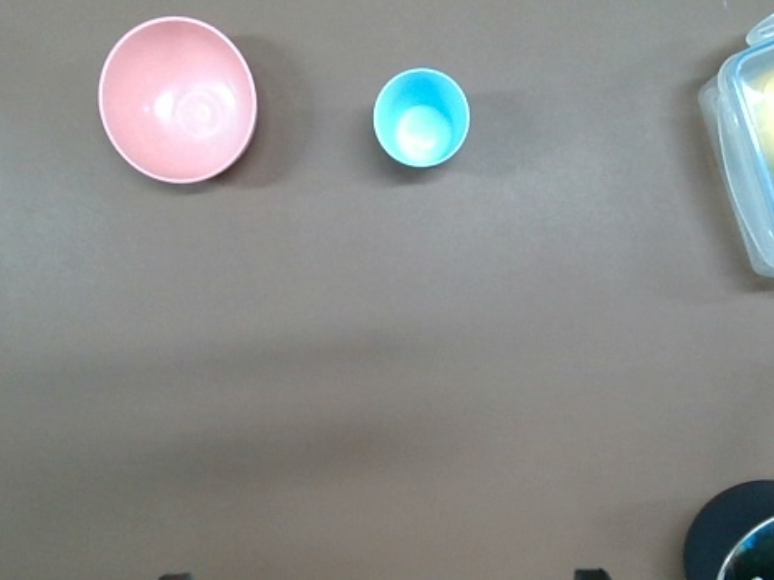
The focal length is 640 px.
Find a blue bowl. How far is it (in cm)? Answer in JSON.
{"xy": [420, 108], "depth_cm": 57.9}
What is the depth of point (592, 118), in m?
0.58
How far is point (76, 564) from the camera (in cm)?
66.4
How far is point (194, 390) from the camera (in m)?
0.63
